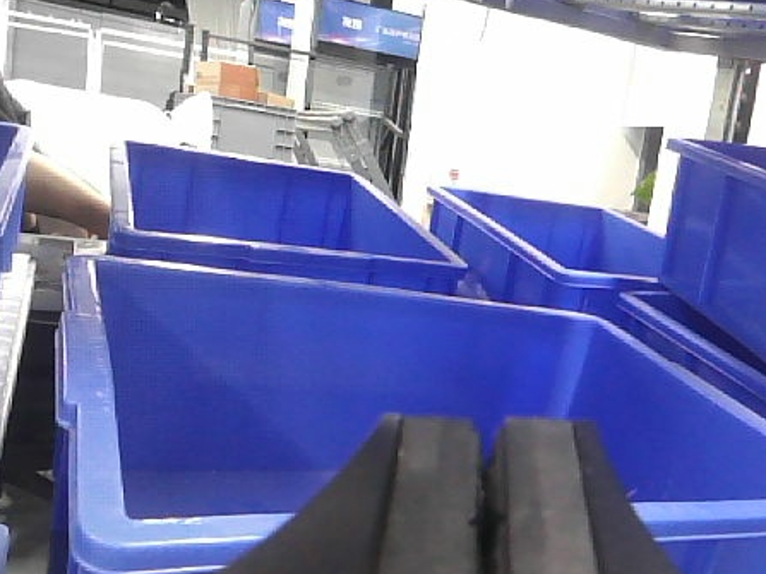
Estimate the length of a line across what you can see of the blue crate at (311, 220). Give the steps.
Physical size: about 35.2 cm
Endpoints: (114, 197), (428, 235)
Size in the image = sqrt((428 - 114)^2 + (235 - 197)^2) = 316 px
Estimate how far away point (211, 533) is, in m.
0.32
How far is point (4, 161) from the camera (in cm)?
86.4
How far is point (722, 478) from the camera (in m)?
0.63
